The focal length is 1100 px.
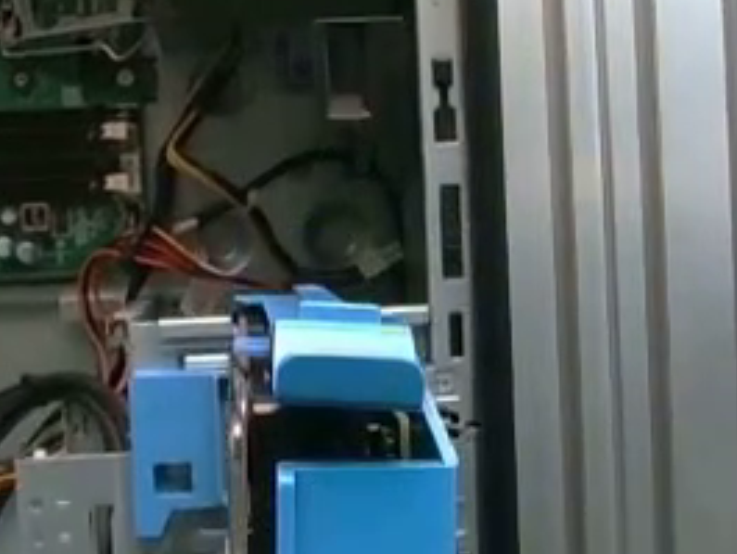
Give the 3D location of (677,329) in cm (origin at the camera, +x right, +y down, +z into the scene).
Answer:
(13.4, 2.3, 50.1)

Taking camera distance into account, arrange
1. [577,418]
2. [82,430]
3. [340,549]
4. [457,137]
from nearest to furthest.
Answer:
[340,549], [457,137], [82,430], [577,418]

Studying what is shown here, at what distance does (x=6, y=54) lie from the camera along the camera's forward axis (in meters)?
0.435

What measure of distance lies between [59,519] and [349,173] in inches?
8.31

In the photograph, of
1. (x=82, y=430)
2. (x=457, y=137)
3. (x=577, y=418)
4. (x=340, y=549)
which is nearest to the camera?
(x=340, y=549)

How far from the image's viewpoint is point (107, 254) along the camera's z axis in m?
0.425

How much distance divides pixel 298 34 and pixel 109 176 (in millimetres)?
101

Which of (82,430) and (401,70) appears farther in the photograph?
(82,430)

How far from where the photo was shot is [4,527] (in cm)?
45.9

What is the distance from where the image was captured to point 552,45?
0.489 metres

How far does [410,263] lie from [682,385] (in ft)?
0.630

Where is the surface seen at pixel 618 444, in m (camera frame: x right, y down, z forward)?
(0.109, 0.073, 0.499)

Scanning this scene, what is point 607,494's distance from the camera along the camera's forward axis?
1.639 ft

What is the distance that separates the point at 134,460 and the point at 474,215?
0.117 metres

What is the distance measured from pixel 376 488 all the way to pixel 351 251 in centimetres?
34.6

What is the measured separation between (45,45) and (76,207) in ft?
0.220

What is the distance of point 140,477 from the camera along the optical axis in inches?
11.89

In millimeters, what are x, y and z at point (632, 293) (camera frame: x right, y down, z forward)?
(114, 7, 497)

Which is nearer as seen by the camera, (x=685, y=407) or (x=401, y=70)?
(x=401, y=70)

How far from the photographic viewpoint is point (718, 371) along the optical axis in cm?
50.4

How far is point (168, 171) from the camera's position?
1.451 feet

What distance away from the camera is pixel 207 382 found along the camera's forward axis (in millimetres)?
304

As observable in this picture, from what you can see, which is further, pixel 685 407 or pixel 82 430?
pixel 685 407
